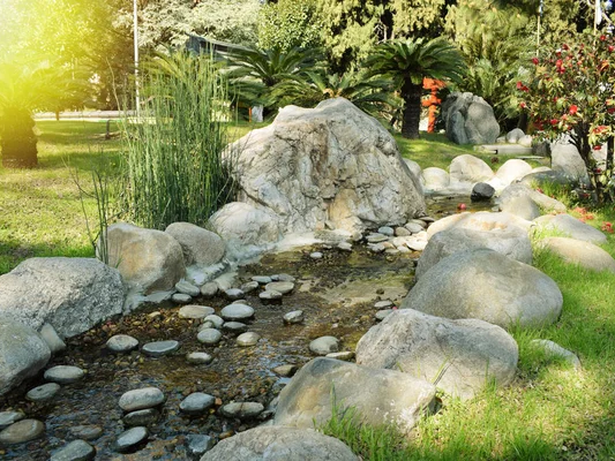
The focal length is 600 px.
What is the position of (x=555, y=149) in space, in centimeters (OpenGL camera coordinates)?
(407, 133, -990)

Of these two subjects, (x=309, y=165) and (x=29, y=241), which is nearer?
(x=29, y=241)

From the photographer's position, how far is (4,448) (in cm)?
253

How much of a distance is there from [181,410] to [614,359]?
2.10 m

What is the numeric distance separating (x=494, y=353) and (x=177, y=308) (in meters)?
2.27

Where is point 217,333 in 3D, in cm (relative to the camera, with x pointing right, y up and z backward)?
(-54, -63, -366)

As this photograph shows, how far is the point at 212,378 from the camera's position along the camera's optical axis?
124 inches

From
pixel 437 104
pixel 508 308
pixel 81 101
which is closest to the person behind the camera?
pixel 508 308

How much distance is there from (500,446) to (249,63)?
37.5 feet

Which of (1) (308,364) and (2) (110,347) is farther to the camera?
(2) (110,347)

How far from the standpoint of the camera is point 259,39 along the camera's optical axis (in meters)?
24.0

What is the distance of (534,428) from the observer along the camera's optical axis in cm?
239

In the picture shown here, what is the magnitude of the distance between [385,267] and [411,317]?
2286mm

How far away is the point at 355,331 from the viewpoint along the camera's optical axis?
377 centimetres

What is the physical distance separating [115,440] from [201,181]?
130 inches

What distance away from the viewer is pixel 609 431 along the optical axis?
2385 millimetres

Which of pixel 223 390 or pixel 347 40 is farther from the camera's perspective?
pixel 347 40

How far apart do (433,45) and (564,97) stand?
7097 millimetres

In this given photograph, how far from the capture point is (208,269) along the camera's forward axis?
4948 millimetres

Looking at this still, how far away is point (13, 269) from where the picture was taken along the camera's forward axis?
414cm

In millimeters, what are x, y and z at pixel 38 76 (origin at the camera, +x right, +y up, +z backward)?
(-3930, 2252, -8855)

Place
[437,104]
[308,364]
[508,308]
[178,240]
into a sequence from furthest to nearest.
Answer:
[437,104] → [178,240] → [508,308] → [308,364]
